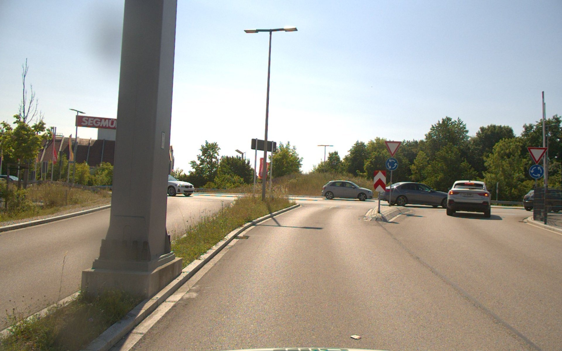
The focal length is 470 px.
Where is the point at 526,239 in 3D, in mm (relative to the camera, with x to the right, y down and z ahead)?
(6218, 1641, 12183)

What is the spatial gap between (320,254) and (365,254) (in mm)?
859

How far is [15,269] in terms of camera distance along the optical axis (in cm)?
712

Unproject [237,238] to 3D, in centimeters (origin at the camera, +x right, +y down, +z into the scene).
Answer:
(-113, 148, 1114)

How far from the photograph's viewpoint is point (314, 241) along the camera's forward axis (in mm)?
10907

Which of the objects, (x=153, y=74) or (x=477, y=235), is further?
(x=477, y=235)

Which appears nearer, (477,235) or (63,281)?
(63,281)

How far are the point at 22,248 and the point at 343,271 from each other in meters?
6.00

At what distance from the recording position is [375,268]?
7.87m

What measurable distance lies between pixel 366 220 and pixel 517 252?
25.7ft

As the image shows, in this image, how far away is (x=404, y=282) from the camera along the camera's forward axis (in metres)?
6.83

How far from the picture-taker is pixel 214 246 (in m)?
9.17

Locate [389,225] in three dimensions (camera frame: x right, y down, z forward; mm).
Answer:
(3326, 1610, 15140)

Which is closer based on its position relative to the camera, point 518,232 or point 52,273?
point 52,273

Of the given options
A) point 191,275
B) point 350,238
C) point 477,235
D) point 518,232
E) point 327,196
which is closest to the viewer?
point 191,275

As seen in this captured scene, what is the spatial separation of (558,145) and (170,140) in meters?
83.4

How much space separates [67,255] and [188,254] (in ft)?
7.35

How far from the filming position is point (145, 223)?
5798 mm

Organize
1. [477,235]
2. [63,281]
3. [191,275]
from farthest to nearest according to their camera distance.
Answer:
[477,235]
[191,275]
[63,281]

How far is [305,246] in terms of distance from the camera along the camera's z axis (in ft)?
33.2

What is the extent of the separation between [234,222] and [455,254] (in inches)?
223

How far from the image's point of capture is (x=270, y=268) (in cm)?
760

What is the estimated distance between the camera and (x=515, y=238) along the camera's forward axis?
1224cm
